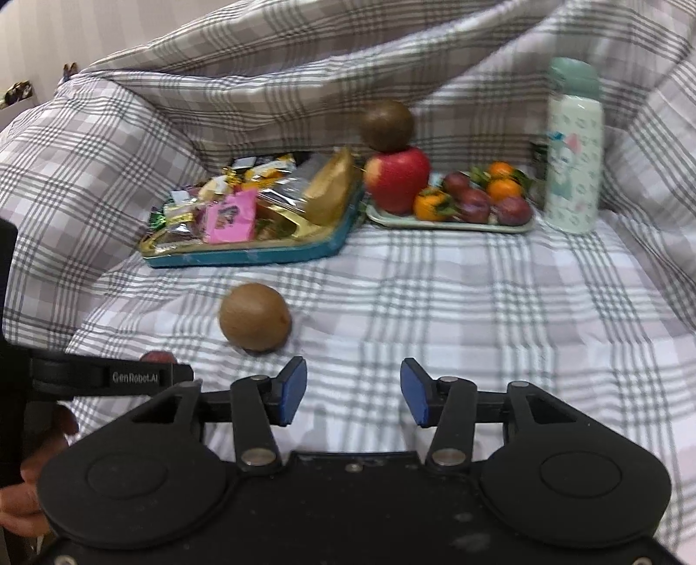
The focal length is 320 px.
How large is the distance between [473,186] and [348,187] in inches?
6.13

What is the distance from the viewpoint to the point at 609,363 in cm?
18.1

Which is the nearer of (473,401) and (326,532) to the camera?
(326,532)

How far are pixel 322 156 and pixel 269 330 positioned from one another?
0.908 ft

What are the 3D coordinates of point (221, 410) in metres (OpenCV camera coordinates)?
(-0.040, 0.037, 0.085)

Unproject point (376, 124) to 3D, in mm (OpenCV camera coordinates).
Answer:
(21, -169, 311)

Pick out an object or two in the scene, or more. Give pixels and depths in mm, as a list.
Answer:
- red apple (398, 178): 331 mm
- pale fruit tray (453, 225): 322 mm
- pale green bottle (573, 148): 255 mm

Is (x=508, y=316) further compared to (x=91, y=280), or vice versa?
(x=91, y=280)

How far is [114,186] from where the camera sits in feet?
1.210

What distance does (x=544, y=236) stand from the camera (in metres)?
0.298

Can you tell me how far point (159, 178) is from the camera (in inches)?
17.43

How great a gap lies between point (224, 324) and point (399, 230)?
8.03 inches

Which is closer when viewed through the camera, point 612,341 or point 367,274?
point 612,341

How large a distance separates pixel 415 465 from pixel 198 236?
1.227 ft

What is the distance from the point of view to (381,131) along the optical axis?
313 millimetres

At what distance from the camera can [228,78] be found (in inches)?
14.54

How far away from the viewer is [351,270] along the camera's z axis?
30.8 cm

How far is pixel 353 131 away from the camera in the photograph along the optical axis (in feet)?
1.399
